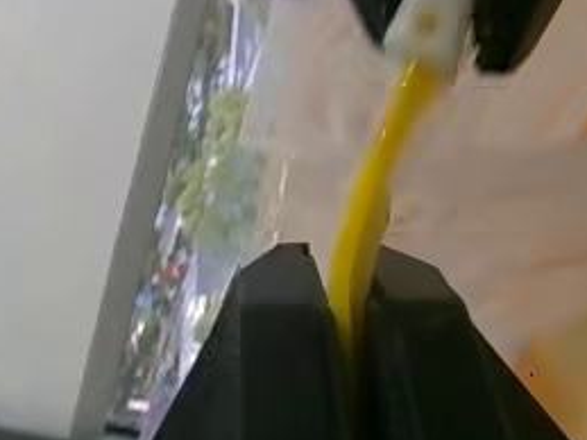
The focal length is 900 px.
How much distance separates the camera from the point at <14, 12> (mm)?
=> Its depth is about 703 millimeters.
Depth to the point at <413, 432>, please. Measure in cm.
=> I'd say 6.5 centimeters.
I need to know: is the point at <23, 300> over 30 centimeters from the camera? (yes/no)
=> yes
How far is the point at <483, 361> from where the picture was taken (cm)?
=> Depth: 7.2 centimeters.
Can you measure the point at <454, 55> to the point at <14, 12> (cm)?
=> About 68.3 centimeters.
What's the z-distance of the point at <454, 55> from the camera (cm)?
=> It's 8.1 centimeters away.
